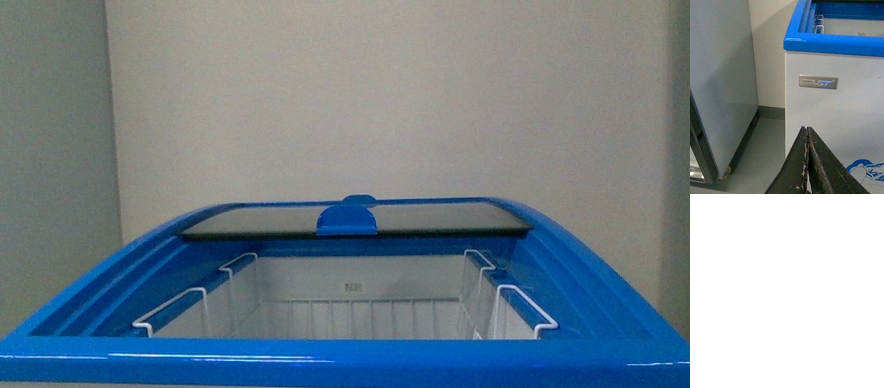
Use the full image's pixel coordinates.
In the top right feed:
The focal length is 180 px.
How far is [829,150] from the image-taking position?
7.9cm

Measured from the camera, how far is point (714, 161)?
0.745 m

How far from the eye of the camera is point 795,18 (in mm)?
361

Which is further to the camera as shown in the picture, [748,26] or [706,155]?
[748,26]

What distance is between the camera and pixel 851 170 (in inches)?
18.38

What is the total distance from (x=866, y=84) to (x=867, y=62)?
0.145 feet

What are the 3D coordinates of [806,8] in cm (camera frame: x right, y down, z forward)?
(4.9, -22.2, 43.8)

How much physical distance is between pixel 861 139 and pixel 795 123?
15.6 cm

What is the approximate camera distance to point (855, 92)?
33.8cm

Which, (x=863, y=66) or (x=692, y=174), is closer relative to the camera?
(x=863, y=66)

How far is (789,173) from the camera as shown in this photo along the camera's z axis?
6.6 centimetres

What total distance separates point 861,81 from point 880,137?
15.1 centimetres

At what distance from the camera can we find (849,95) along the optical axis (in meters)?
0.344

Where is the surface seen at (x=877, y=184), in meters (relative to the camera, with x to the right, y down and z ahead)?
(0.252, 0.242, 0.483)

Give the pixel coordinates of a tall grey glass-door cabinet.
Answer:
(706,75)

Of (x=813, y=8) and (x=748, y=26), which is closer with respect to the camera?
(x=813, y=8)

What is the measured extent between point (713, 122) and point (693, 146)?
0.109 metres

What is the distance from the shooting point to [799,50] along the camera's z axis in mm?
314
